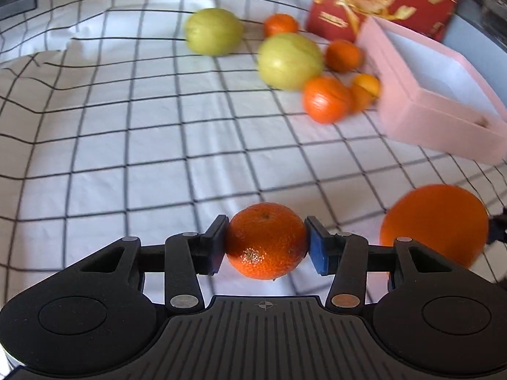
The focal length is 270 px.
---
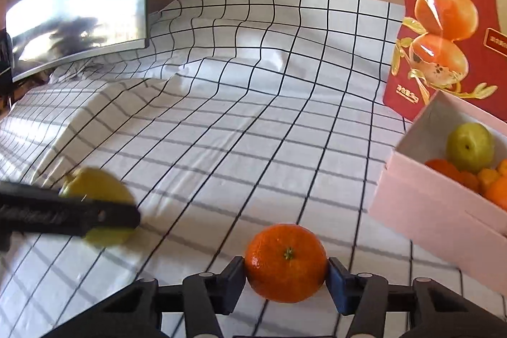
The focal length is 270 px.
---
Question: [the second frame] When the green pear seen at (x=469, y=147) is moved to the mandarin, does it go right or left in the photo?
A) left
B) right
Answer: A

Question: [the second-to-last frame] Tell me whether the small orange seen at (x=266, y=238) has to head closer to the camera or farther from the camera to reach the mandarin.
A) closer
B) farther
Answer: B

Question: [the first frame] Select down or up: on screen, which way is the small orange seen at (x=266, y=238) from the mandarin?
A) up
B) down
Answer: B

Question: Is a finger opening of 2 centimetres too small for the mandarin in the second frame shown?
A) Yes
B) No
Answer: A

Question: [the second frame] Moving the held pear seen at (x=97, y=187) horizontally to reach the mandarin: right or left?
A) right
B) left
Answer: A

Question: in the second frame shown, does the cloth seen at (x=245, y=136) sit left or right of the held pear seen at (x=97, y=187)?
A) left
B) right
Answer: B

